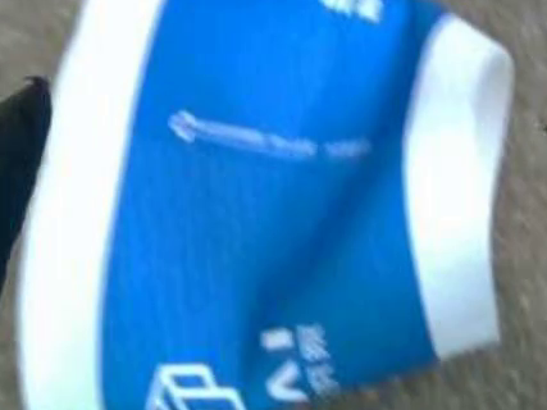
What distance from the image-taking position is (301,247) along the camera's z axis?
0.152 m

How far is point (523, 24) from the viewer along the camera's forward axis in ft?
0.634

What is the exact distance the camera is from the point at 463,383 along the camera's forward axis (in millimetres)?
191

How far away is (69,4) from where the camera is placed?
0.231 meters

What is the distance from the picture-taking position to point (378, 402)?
0.622ft

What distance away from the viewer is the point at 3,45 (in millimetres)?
234

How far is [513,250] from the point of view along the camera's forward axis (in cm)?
19.1

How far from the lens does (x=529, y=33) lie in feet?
0.631

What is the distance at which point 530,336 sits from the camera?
0.621ft
